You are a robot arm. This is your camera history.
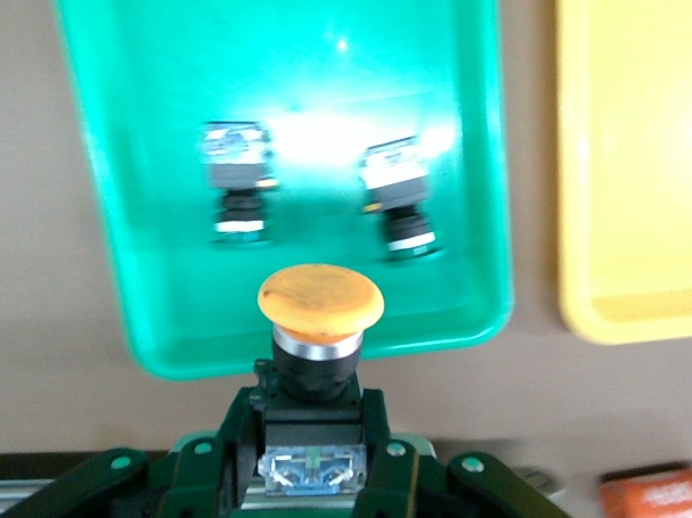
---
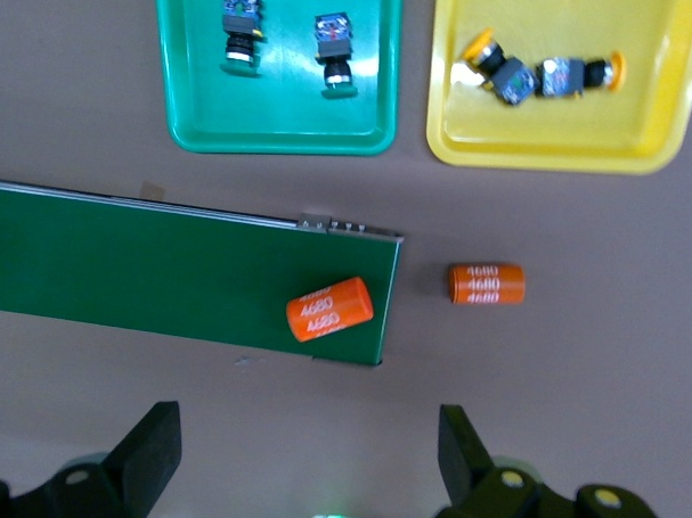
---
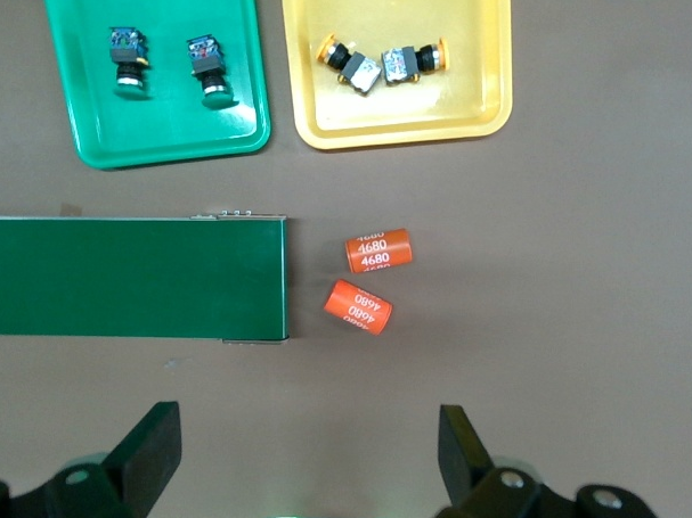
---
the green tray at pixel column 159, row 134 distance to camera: 57.2 centimeters
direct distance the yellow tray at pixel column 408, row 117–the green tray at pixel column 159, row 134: 32.5 centimeters
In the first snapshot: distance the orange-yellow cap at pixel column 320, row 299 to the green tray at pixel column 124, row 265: 19.6 centimeters
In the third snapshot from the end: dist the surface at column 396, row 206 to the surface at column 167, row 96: 16.4 centimeters
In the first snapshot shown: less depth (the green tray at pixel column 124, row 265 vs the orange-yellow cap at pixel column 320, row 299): the orange-yellow cap
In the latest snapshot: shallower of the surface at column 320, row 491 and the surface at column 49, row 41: the surface at column 49, row 41
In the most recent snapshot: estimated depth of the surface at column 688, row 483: 64.9 centimeters
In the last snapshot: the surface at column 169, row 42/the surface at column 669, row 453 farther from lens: the surface at column 669, row 453
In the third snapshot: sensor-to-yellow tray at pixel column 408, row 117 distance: 56.1 centimeters
